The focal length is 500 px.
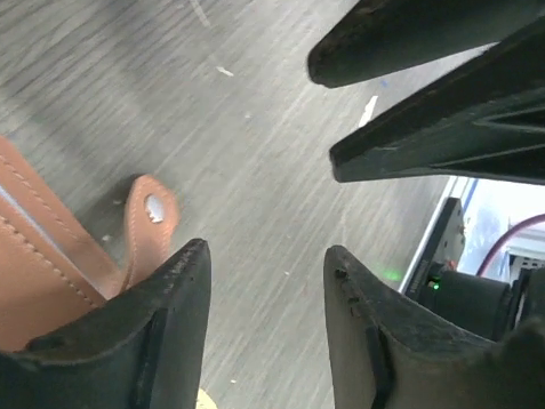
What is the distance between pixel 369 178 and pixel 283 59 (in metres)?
0.112

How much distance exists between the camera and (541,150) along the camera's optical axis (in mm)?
123

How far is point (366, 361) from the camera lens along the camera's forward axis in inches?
3.14

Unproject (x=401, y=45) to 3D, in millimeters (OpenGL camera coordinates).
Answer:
(33, 41, -125)

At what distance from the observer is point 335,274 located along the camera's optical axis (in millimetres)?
116

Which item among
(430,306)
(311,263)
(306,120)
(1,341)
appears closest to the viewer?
(1,341)

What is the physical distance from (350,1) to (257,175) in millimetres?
114

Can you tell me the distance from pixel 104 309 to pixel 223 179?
0.110m

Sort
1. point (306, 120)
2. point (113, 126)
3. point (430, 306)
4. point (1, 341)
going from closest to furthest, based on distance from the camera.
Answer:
point (1, 341) → point (113, 126) → point (306, 120) → point (430, 306)

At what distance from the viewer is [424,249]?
0.419 meters

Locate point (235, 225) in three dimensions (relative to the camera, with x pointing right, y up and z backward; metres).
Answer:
(-0.015, -0.009, -0.208)

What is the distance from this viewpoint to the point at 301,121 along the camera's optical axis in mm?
236

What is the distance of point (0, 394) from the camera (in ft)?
0.137

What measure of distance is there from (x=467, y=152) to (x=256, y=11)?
0.114 metres

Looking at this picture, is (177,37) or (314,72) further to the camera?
(177,37)

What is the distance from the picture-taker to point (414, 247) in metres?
0.398

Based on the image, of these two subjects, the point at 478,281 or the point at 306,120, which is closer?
the point at 306,120

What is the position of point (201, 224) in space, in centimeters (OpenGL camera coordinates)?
(-2.7, -0.8, -19.0)

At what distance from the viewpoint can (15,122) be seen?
4.97 inches

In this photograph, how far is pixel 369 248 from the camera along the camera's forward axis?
32.7 cm

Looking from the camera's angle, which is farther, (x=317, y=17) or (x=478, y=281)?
(x=478, y=281)

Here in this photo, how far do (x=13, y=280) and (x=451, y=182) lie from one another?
1.399 feet
